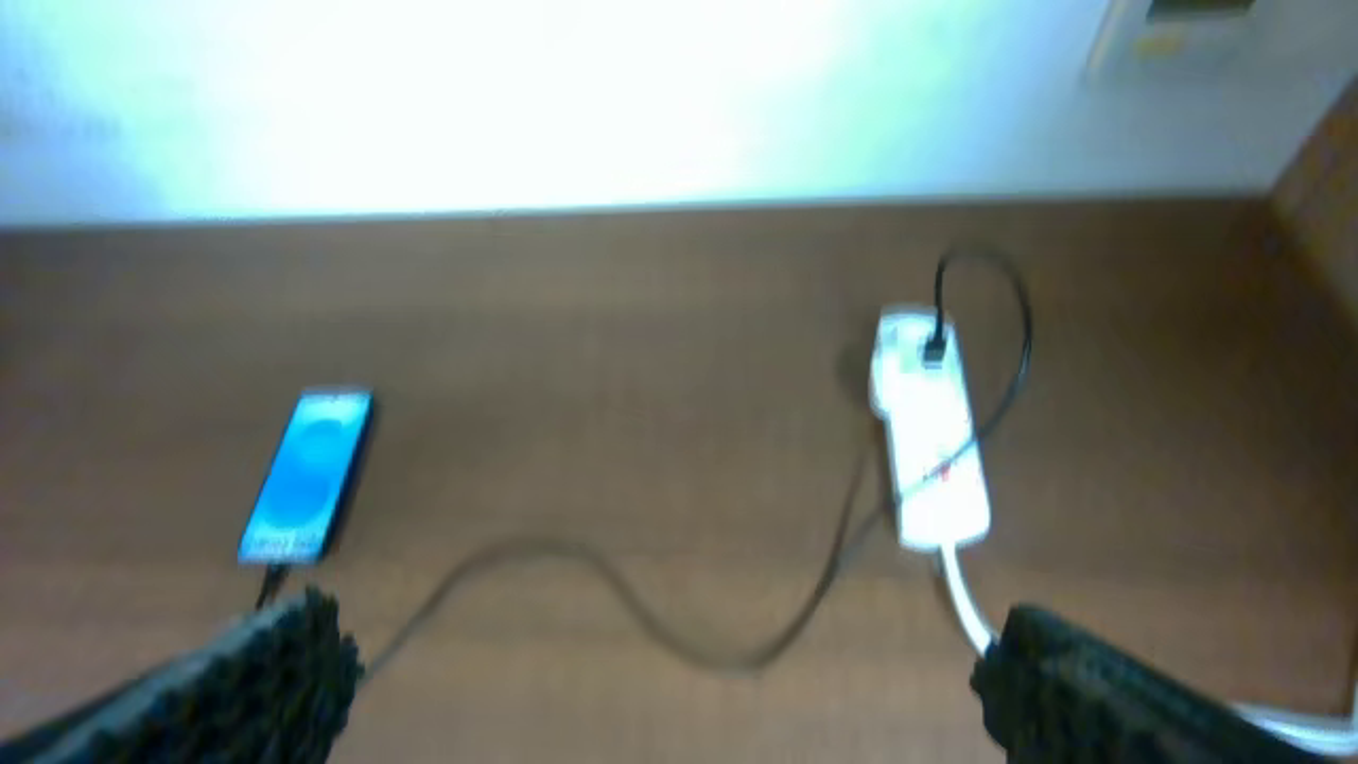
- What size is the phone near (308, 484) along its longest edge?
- 16.6 centimetres end to end.
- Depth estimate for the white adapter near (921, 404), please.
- About 55.2 centimetres.
